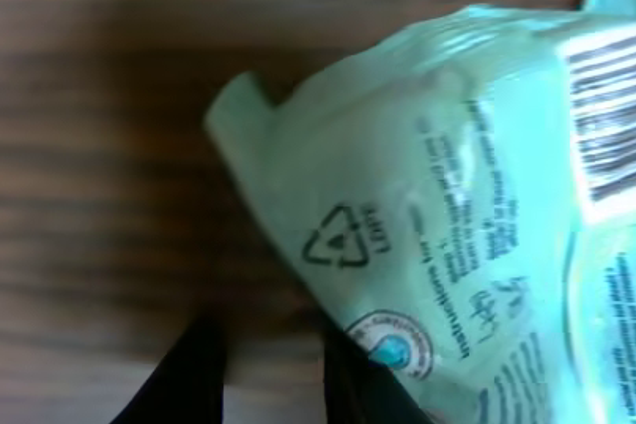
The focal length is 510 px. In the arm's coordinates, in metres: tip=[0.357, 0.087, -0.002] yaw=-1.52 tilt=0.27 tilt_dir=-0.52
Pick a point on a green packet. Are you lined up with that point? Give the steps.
Green packet: pixel (479, 175)
Spot straight below the gripper: (284, 336)
Error right in the image ~ 0.025 m
Error up in the image ~ 0.036 m
Image right, in the arm's axes = (cos(yaw), sin(yaw)) = (cos(-1.52), sin(-1.52)) = (0.051, -0.999)
Image up, in the arm's axes = (-sin(yaw), cos(yaw)) = (0.999, 0.051)
Move = error right * image right + error up * image up = 0.025 * (0.051, -0.999) + 0.036 * (0.999, 0.051) = (0.037, -0.023) m
Target = tip + move = (0.357, 0.087) + (0.037, -0.023) = (0.394, 0.064) m
Distance to move = sqrt(0.037**2 + (-0.023)**2) = 0.044 m
Lined up (within 0.02 m)? 0.044 >= 0.02, so no
